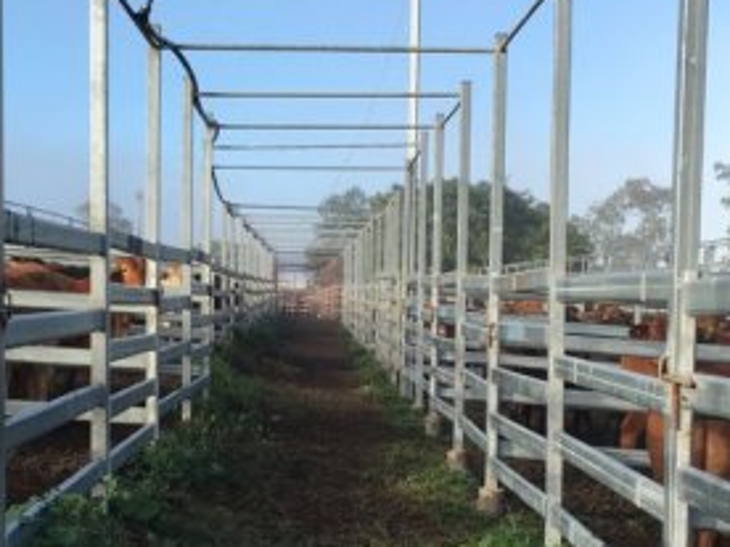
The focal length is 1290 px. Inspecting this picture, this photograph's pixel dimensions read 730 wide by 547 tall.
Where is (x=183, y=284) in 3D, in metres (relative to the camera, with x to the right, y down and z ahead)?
(-1.76, 0.11, 12.48)

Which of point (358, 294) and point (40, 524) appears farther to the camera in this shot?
point (358, 294)

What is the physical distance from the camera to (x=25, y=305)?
8.52 m

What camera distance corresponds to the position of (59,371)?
10.7 meters

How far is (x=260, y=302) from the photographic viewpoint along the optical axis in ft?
107

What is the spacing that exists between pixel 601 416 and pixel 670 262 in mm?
7296

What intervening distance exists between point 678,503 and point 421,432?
8891 mm

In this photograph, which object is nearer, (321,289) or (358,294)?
(358,294)

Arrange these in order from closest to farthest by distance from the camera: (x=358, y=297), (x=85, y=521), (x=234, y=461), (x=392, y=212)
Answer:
(x=85, y=521)
(x=234, y=461)
(x=392, y=212)
(x=358, y=297)

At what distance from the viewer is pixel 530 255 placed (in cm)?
4459

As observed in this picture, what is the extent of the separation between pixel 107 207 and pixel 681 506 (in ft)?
13.3

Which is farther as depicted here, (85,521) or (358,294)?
(358,294)

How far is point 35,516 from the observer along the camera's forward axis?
197 inches

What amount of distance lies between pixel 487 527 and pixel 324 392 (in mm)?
10697

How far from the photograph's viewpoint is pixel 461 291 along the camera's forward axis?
403 inches

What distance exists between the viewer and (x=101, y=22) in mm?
7262

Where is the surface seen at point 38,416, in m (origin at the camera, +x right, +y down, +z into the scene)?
(-1.36, 0.59, 5.28)

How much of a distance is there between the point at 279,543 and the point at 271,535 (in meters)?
0.23

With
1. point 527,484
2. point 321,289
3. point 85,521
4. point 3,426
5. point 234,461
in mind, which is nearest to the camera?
point 3,426

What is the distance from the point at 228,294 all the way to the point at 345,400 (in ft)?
13.7

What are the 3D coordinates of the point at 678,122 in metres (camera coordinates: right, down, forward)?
(1.02, -0.49, 4.32)

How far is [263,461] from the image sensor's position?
1034 centimetres

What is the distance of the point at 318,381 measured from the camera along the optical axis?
20.7 metres
